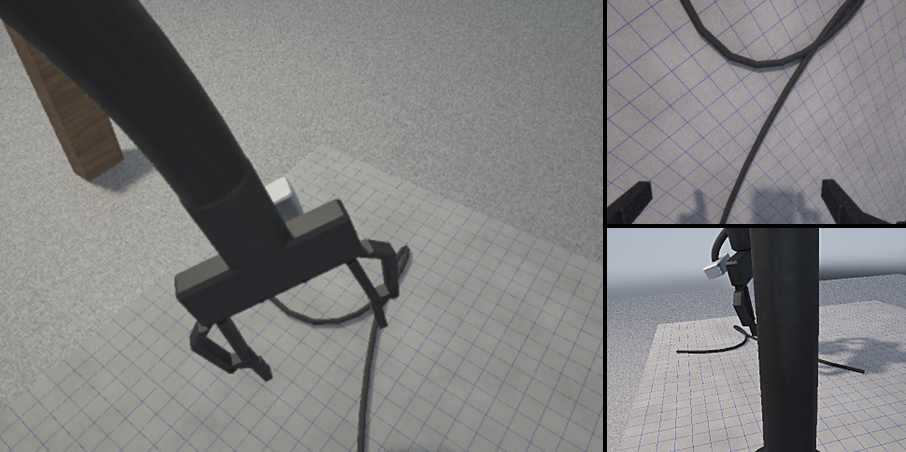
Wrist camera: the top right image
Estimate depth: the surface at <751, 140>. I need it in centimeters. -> About 18.9cm.
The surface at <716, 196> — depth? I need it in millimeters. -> About 194mm.
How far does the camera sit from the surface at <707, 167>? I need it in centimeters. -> About 18.2cm.
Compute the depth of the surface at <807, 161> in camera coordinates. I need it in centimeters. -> About 22.2cm.
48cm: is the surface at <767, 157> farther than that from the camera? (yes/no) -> No.
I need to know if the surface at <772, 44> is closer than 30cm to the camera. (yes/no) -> Yes.
